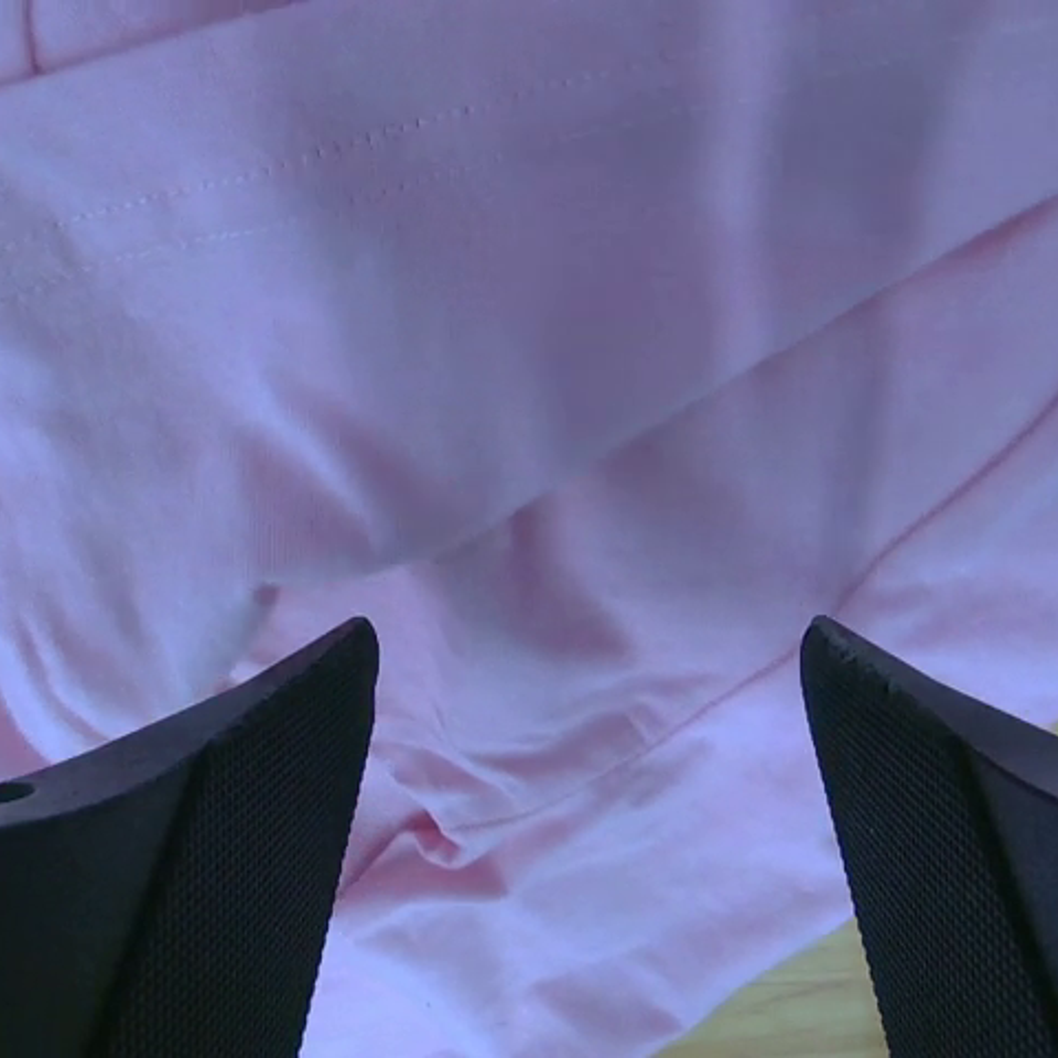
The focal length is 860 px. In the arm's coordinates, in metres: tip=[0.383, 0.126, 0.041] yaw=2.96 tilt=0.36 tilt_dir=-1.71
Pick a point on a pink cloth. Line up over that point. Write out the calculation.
Pink cloth: pixel (585, 342)
Where the gripper would land: (592, 583)
Offset right in the image ≈ -0.002 m
Offset up in the image ≈ 0.047 m
Image right, in the arm's axes = (cos(yaw), sin(yaw)) = (cos(2.96), sin(2.96)) = (-0.984, 0.181)
Image up, in the arm's axes = (-sin(yaw), cos(yaw)) = (-0.181, -0.984)
Move = offset right × image right + offset up × image up = -0.002 × (-0.984, 0.181) + 0.047 × (-0.181, -0.984) = (-0.007, -0.047) m
New position = tip + move = (0.383, 0.126) + (-0.007, -0.047) = (0.376, 0.079) m
Distance to move = √((-0.007)² + (-0.047)²) = 0.048 m
Lined up to begin with (within 0.02 m)? 0.048 ≥ 0.02, so no
